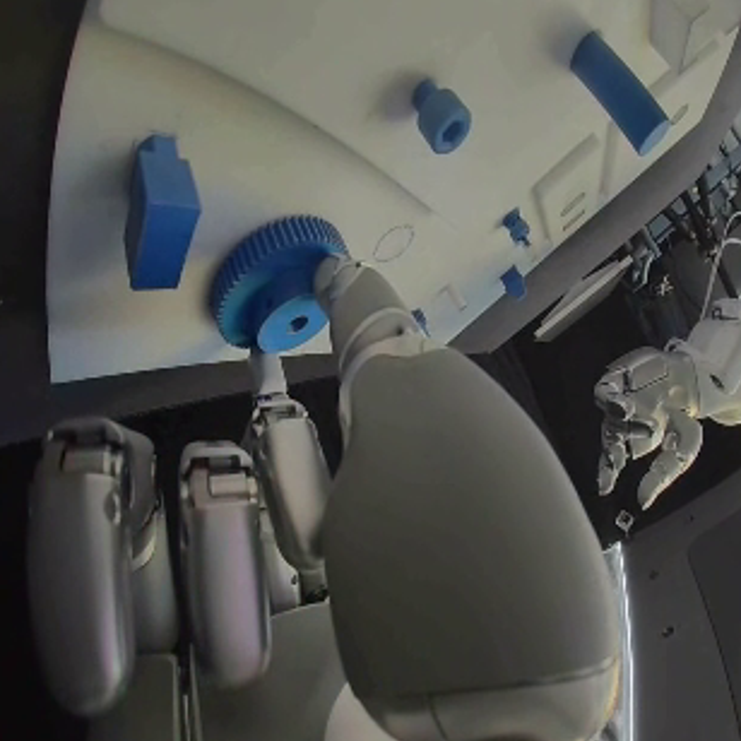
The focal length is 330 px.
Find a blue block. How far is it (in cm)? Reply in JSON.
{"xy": [159, 210], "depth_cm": 5.4}
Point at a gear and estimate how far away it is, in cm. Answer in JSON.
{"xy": [277, 289], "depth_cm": 11.7}
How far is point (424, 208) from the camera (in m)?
0.15
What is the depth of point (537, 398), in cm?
217.0
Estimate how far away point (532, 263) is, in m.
0.31
